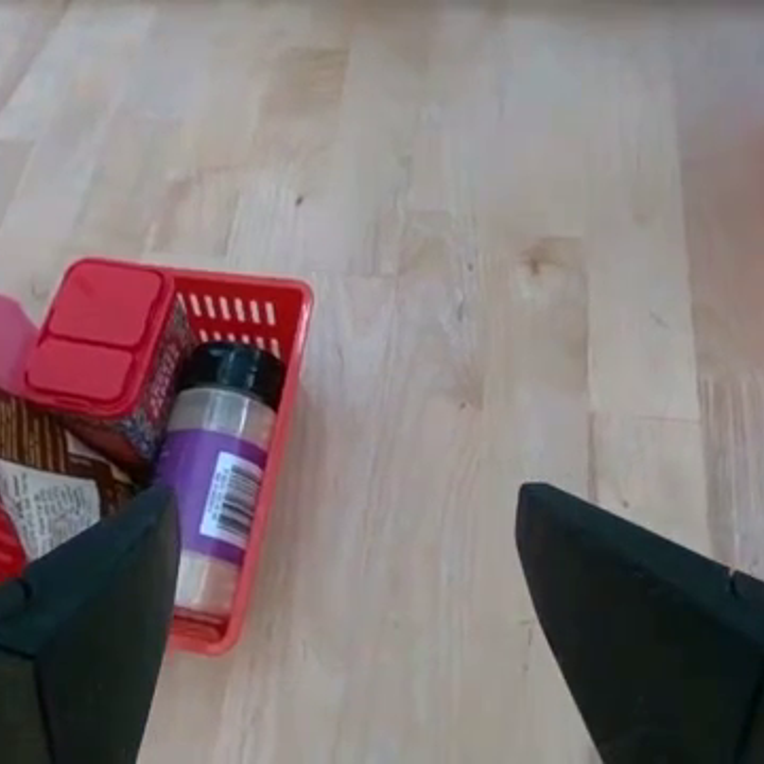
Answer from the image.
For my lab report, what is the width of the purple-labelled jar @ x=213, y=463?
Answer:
4.2 cm
